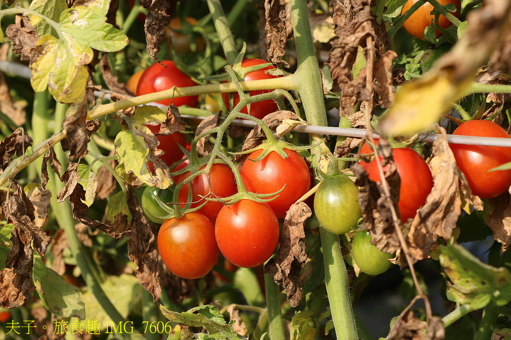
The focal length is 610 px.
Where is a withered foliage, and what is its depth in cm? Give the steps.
Position in the image: (291, 254)
Endpoints: (290, 304), (298, 203)
Size in pixels = √((298 − 290)² + (304 − 203)²) = 101 px
Physical size ≈ 6.7 cm
Depth = focal length × physical size ÷ size in pixels = 610 × 6.7 ÷ 101 = 40.5 cm
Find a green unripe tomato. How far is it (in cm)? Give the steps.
Position in the image: (337, 204)
Endpoints: (335, 175), (340, 233)
Size in pixels = √((340 − 335)² + (233 − 175)²) = 58 px
Physical size ≈ 3.5 cm
Depth = focal length × physical size ÷ size in pixels = 610 × 3.5 ÷ 58 = 36.8 cm
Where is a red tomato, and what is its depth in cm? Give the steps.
Position in the image: (408, 180)
Endpoints: (397, 148), (416, 212)
Size in pixels = √((416 − 397)² + (212 − 148)²) = 67 px
Physical size ≈ 3.9 cm
Depth = focal length × physical size ÷ size in pixels = 610 × 3.9 ÷ 67 = 35.5 cm
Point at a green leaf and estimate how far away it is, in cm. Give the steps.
Position in the image: (57, 292)
Endpoints: (34, 255), (82, 319)
Size in pixels = √((82 − 34)² + (319 − 255)²) = 80 px
Physical size ≈ 6.3 cm
Depth = focal length × physical size ÷ size in pixels = 610 × 6.3 ÷ 80 = 48.0 cm
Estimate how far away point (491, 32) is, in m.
0.234
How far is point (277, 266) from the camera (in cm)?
40.4
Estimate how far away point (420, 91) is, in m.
0.242
